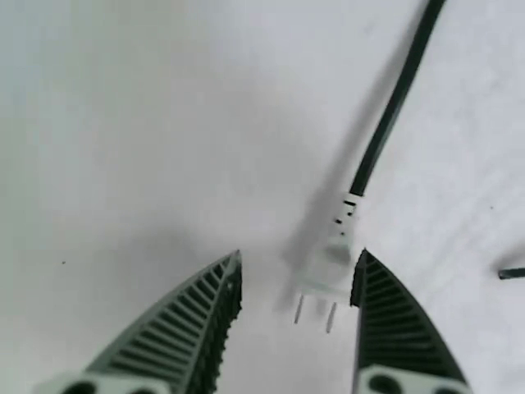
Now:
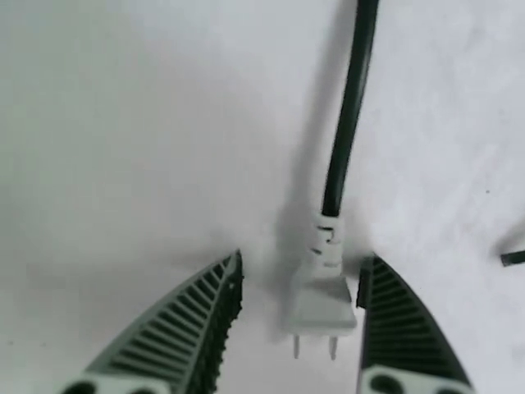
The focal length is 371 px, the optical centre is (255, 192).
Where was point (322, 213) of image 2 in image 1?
moved
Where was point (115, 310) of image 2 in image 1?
[124, 262]
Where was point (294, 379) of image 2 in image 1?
[270, 366]
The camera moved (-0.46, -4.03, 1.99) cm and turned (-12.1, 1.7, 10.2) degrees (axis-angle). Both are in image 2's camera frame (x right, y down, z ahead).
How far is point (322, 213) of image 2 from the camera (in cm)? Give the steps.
Match in image 1: it moved, so can't triangulate
Depth by eye ~ 11.9 cm
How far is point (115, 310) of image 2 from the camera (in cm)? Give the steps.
Match in image 1: (124, 262)
Lens distortion: small
With the camera's turn undone = (124, 262) rotated by (12.1, -1.7, -10.2) degrees = (122, 206)
Disparity in y = 206 - 310 = -104 px
Pixels from centre = 206 - 192 = 14 px
Depth = (focal length * move down - pixels from centre * move ahead) / disparity = (371 * (-4.03) - 14 * 1.99) / (-104) = (-1495.13 - 27.86) / (-104) = -1522.99 / (-104) = 14.6 cm
